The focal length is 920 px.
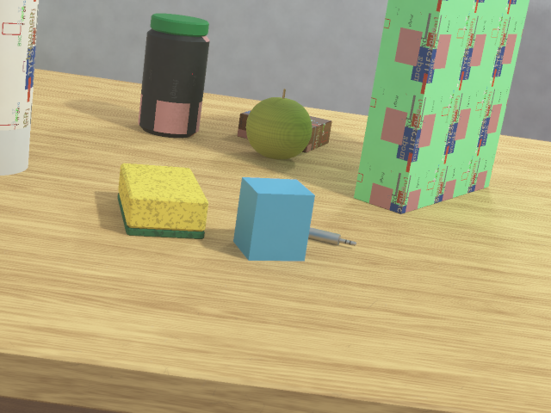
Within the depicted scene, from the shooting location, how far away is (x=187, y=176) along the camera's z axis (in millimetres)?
748

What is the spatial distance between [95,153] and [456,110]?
0.352 metres

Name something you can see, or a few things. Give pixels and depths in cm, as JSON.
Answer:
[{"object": "plug", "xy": [328, 237], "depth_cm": 73.0}, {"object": "jar", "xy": [174, 76], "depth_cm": 97.3}]

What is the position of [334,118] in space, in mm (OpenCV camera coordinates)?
(80, -119, 1234)

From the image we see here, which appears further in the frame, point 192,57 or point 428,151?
point 192,57

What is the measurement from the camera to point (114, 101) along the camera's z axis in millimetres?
1140

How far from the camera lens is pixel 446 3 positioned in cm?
79.3

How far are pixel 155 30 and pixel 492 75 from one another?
0.355 meters

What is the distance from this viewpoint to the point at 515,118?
3849 mm

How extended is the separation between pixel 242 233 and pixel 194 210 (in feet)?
0.134

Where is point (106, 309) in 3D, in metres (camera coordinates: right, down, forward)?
(-0.103, 0.063, 0.559)

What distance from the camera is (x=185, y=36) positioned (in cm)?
96.6

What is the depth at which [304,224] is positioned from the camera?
678 mm

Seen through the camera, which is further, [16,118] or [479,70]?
[479,70]

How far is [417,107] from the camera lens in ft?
2.675

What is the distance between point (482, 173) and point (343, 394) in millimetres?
517

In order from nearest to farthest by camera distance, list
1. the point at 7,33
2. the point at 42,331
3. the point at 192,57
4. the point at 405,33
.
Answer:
1. the point at 42,331
2. the point at 7,33
3. the point at 405,33
4. the point at 192,57

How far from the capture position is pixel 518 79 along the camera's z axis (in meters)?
3.805
